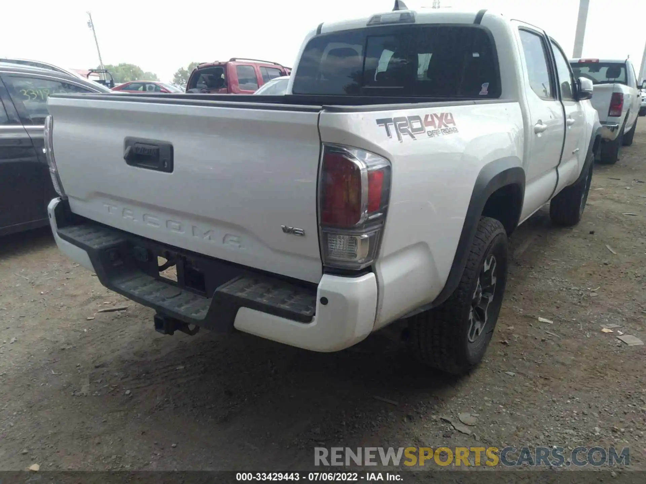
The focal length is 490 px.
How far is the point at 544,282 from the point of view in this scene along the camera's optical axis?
13.1 feet

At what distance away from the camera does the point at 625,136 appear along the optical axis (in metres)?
11.6

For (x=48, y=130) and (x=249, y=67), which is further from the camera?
(x=249, y=67)

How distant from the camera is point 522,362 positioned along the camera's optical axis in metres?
2.89

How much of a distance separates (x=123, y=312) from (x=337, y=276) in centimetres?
239

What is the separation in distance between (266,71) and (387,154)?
10821 mm

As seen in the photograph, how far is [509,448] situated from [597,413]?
56cm

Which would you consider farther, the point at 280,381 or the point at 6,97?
the point at 6,97

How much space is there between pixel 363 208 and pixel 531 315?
2.30 metres

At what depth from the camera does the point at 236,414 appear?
2.48 meters

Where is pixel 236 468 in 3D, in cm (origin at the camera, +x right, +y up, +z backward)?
(-38, -100, -215)

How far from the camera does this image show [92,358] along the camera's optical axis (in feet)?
9.80

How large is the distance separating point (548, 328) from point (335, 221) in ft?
7.34

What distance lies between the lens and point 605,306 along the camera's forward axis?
356 cm

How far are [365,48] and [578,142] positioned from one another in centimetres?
234

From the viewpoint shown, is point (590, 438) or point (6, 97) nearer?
point (590, 438)

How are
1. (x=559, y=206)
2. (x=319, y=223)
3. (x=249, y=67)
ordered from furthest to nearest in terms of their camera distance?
(x=249, y=67) → (x=559, y=206) → (x=319, y=223)

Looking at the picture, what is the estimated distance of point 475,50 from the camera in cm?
302

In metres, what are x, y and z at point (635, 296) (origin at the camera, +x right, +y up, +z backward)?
(2.39, -0.42, -3.72)

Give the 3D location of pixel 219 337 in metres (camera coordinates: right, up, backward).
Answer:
(-0.68, -0.63, -3.22)

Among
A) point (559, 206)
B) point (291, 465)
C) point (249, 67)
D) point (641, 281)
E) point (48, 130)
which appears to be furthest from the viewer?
point (249, 67)

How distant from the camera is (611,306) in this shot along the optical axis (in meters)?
3.56

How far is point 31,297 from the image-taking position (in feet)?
12.5
